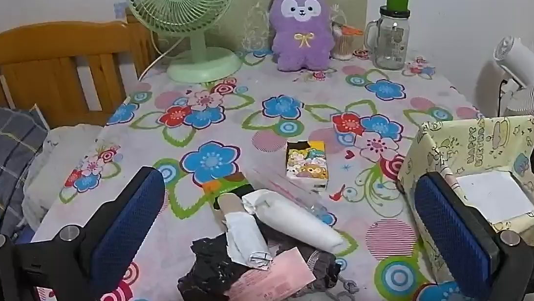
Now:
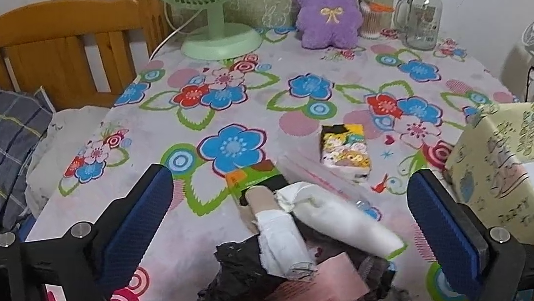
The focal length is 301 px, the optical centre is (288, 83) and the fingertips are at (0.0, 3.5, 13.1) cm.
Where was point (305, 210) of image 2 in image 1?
[262, 211]
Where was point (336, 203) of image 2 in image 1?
[288, 206]
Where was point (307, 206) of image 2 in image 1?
[263, 207]
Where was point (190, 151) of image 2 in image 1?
[174, 165]
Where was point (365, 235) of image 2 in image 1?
[312, 233]
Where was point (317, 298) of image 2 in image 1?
[273, 284]
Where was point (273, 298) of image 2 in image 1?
[239, 284]
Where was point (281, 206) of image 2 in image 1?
[245, 209]
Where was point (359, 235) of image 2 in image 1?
[307, 232]
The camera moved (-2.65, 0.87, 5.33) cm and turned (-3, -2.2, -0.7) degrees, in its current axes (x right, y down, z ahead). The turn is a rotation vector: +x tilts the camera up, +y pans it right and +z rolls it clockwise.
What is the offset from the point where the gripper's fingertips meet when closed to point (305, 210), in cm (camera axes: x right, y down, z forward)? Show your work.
Same point in image 1: (262, 211)
Lens distortion: too large to triangulate
Depth ≈ 20.4 cm
Right of the camera ≈ 1.2 cm
Down from the camera ≈ 9.2 cm
Offset = (right, down, depth) - fingertips = (1.2, 9.2, 20.4) - (0.0, 3.5, 13.1) = (1.2, 5.7, 7.3) cm
Between the fingers? no
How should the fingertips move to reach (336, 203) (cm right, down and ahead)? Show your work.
Same point in image 1: (288, 206)
Lens distortion: too large to triangulate
Depth ≈ 20.0 cm
Right of the camera ≈ 3.4 cm
Down from the camera ≈ 8.5 cm
Offset = (right, down, depth) - fingertips = (3.4, 8.5, 20.0) - (0.0, 3.5, 13.1) = (3.4, 5.0, 6.9) cm
Between the fingers? no
